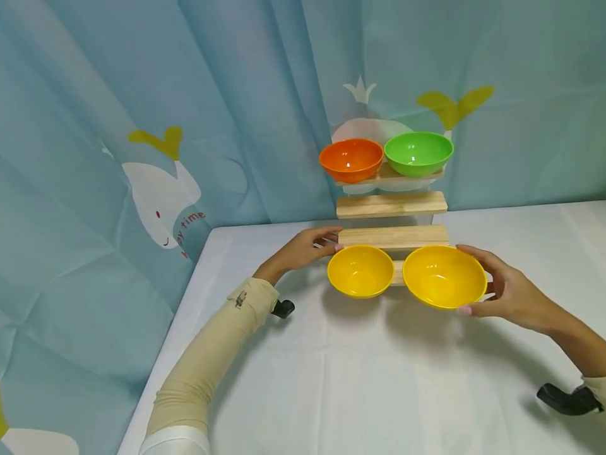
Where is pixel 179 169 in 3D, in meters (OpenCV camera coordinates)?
(-0.282, -0.148, 0.693)

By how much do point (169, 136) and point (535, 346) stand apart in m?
0.768

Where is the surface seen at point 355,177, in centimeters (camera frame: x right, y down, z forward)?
(9.6, -10.0, 54.0)

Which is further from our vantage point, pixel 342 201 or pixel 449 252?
pixel 342 201

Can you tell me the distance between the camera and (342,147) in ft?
1.827

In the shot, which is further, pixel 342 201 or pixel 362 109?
pixel 342 201

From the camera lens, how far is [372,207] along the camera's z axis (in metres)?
0.562

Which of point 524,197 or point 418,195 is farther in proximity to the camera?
point 524,197

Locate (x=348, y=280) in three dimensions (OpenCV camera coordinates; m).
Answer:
(0.084, 0.106, 0.541)

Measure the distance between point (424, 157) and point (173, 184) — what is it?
1.777 ft

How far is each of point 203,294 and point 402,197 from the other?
48.3 cm

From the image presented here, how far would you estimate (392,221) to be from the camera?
2.341ft

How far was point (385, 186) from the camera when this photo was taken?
2.231 ft

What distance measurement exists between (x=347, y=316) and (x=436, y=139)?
0.387 meters

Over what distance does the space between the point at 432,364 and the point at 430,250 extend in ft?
0.684

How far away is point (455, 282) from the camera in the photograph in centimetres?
43.9

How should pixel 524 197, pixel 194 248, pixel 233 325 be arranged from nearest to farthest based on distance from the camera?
pixel 233 325 < pixel 524 197 < pixel 194 248

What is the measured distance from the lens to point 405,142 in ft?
1.699

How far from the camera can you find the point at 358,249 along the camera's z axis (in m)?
0.531

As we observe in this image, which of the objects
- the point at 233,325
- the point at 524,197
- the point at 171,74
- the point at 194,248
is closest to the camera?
the point at 233,325

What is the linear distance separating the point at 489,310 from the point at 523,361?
0.562 feet

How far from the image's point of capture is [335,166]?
0.557 meters

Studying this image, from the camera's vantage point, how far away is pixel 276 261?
20.54 inches
